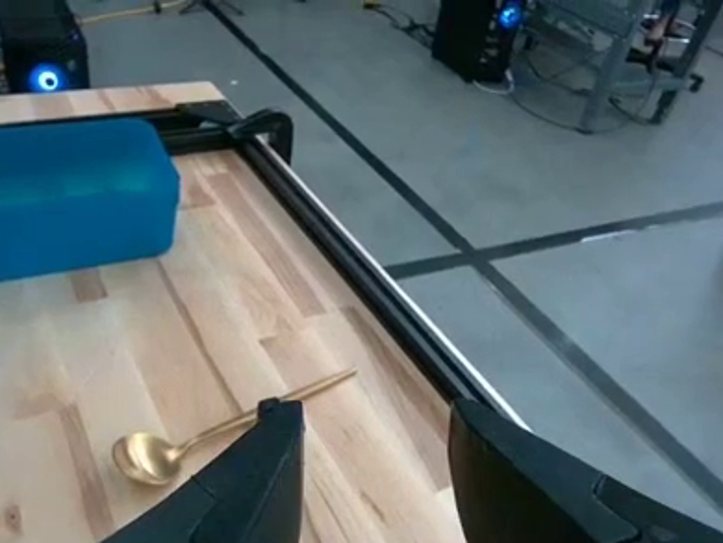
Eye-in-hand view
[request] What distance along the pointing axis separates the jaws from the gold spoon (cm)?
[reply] 20.4
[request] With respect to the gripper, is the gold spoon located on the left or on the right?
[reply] left
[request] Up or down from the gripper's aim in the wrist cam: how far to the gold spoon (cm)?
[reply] down 13.6
